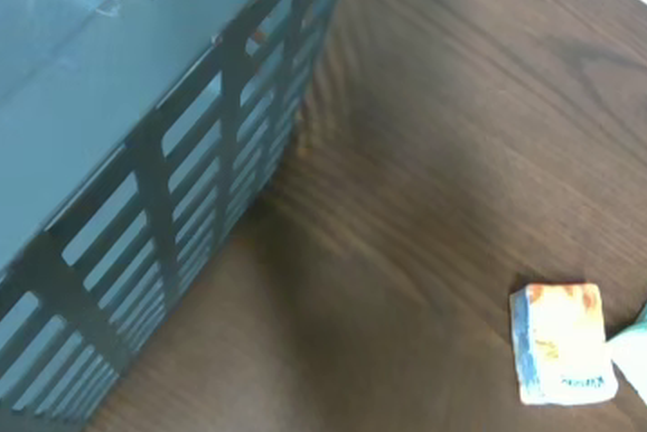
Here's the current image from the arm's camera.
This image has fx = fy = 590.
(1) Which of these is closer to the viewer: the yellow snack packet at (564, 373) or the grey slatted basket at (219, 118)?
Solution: The grey slatted basket.
